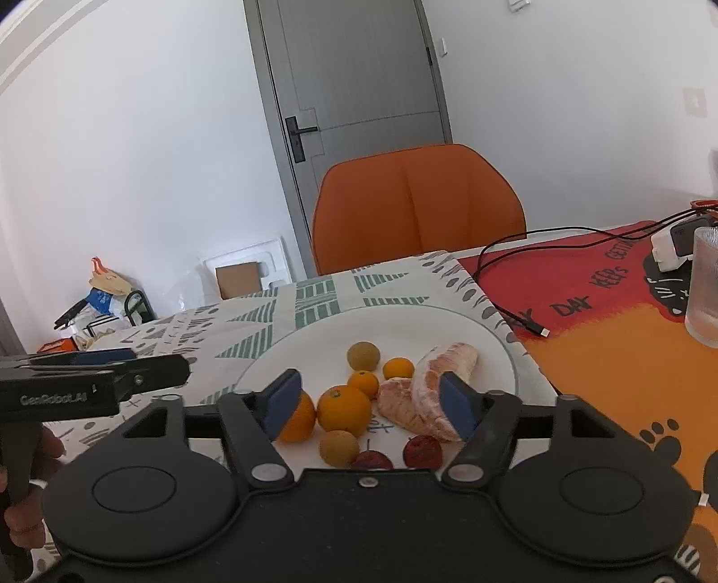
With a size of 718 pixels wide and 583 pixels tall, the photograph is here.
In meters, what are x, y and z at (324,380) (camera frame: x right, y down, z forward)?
(-0.038, 0.072, 0.279)

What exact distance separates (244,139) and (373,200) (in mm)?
1104

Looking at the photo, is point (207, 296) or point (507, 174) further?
point (207, 296)

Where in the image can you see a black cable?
(531, 325)

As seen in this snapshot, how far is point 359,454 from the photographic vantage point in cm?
18.5

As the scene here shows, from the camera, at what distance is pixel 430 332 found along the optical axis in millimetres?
278

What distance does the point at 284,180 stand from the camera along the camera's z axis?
5.059 ft

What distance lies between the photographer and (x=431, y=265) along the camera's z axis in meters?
0.466

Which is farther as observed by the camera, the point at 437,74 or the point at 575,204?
the point at 437,74

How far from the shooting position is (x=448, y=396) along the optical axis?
115mm

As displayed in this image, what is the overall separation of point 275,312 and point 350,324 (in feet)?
0.517

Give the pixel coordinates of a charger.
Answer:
[673,245]

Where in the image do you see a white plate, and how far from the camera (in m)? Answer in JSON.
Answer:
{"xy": [494, 341], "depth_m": 0.232}

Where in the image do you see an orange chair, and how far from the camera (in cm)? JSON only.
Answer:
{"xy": [418, 202], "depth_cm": 74.8}

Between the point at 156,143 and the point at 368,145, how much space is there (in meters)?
1.122

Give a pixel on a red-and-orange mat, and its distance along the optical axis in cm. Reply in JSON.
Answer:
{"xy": [597, 323], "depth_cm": 28.1}

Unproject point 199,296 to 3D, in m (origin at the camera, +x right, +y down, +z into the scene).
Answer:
(-0.840, -0.001, 1.521)

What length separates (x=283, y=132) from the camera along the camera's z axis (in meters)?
1.445

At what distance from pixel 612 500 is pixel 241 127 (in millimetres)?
1757

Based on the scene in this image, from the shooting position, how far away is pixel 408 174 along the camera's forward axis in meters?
0.745

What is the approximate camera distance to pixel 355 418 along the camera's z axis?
0.209 metres

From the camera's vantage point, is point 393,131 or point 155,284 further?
point 155,284
